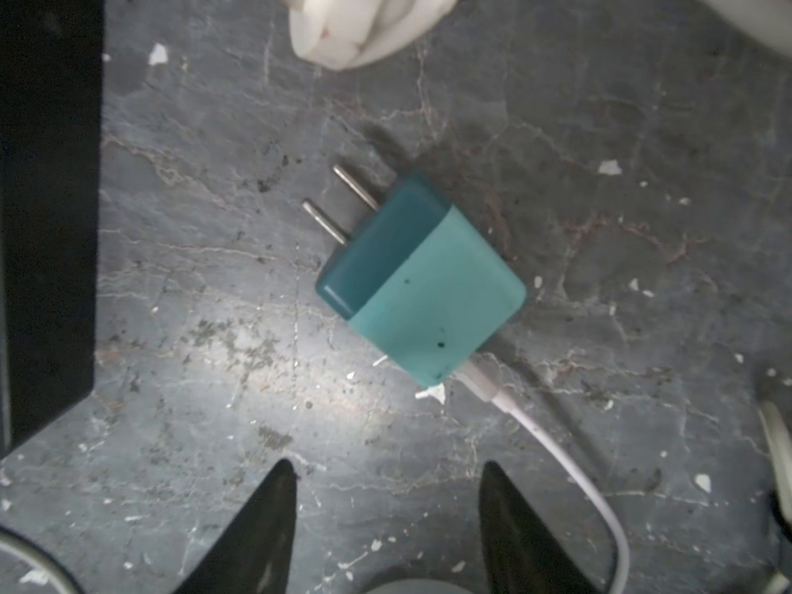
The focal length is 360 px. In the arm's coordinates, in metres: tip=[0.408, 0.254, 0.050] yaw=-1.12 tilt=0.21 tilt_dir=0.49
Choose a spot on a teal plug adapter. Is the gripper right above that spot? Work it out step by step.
Teal plug adapter: at (430, 292)
Where the gripper would land: (396, 391)
Error right in the image ≈ 0.009 m
Error up in the image ≈ 0.043 m
Image right, in the arm's axes = (cos(yaw), sin(yaw)) = (cos(-1.12), sin(-1.12)) = (0.436, -0.900)
Image up, in the arm's axes = (-sin(yaw), cos(yaw)) = (0.900, 0.436)
Move = error right · image right + error up · image up = 0.009 · (0.436, -0.900) + 0.043 · (0.900, 0.436) = (0.043, 0.011) m
Goal = tip + move = (0.408, 0.254) + (0.043, 0.011) = (0.451, 0.265) m
Distance to move = √(0.043² + 0.011²) = 0.044 m
Lined up (within 0.02 m)? 0.044 ≥ 0.02, so no
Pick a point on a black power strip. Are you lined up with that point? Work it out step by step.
Black power strip: at (43, 197)
Where the gripper would land: (396, 391)
Error right in the image ≈ -0.096 m
Error up in the image ≈ 0.065 m
Image right, in the arm's axes = (cos(yaw), sin(yaw)) = (cos(-1.12), sin(-1.12)) = (0.436, -0.900)
Image up, in the arm's axes = (-sin(yaw), cos(yaw)) = (0.900, 0.436)
Move = error right · image right + error up · image up = -0.096 · (0.436, -0.900) + 0.065 · (0.900, 0.436) = (0.017, 0.115) m
Goal = tip + move = (0.408, 0.254) + (0.017, 0.115) = (0.425, 0.369) m
Distance to move = √(0.017² + 0.115²) = 0.116 m
Lined up (within 0.02 m)? 0.116 ≥ 0.02, so no
